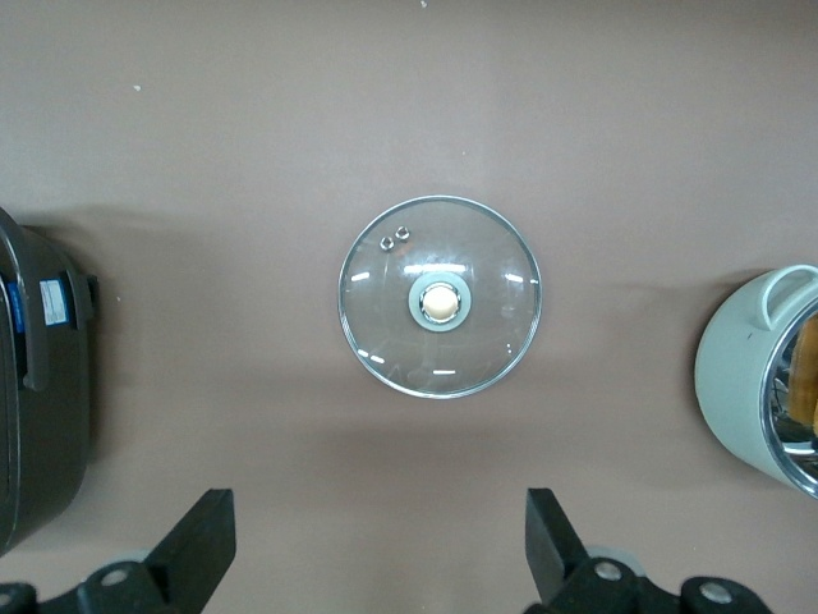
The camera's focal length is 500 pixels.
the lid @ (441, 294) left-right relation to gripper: right
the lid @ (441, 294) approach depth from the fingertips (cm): 42
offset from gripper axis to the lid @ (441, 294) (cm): right 4, up 5
